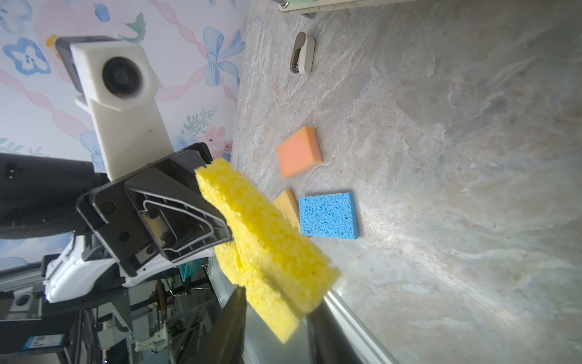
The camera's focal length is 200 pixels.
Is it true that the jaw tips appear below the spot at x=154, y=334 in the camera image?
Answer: No.
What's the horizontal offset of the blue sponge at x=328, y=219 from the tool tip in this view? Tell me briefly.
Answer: Estimate: 10.3 cm right.
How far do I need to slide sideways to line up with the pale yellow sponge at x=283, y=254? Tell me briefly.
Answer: 0.4 cm right, approximately.
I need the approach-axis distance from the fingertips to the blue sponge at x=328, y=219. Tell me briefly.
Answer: It's 25.2 cm.
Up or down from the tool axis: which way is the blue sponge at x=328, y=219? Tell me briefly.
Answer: It's down in the gripper's frame.
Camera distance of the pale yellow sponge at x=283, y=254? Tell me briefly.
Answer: Looks like 8.5 cm.
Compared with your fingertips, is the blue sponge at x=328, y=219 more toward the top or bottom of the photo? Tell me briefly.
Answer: The blue sponge at x=328, y=219 is nearer the top of the photo than the fingertips.
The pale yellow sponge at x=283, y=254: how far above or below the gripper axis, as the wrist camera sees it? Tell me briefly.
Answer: I'd say 2.4 cm up.
